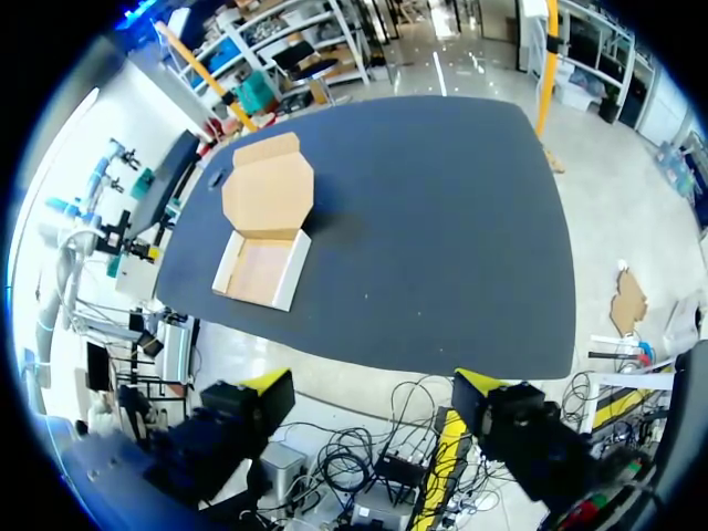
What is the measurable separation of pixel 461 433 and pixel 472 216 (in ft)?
3.11

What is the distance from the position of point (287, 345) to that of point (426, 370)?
9.28 inches

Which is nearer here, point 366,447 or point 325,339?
point 325,339

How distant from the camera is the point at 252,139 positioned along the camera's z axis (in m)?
0.67

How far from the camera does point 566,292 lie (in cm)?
27.4

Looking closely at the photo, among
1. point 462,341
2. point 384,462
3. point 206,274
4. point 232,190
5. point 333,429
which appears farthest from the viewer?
point 333,429

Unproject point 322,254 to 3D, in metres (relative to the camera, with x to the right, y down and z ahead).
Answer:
(-0.085, -0.052, 0.407)

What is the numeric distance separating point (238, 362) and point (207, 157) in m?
2.97

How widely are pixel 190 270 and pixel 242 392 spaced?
67.3cm

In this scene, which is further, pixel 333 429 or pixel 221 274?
pixel 333 429

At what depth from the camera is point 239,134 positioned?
2090mm

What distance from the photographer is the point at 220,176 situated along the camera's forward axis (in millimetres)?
644

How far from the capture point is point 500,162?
37.0 cm

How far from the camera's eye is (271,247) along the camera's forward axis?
44.5 centimetres

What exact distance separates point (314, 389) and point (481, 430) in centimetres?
117.4

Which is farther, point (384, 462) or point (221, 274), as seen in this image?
point (384, 462)

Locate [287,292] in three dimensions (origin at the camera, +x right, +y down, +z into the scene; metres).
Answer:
(-0.141, 0.014, 0.376)

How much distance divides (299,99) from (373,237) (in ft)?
9.03

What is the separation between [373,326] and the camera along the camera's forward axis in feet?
1.13

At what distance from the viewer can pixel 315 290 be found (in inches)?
15.36

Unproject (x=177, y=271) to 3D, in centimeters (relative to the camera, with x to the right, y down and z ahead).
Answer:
(-62.7, -4.1, 56.1)

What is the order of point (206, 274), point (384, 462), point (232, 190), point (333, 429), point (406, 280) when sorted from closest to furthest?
point (406, 280) < point (232, 190) < point (206, 274) < point (384, 462) < point (333, 429)

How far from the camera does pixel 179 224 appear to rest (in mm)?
654
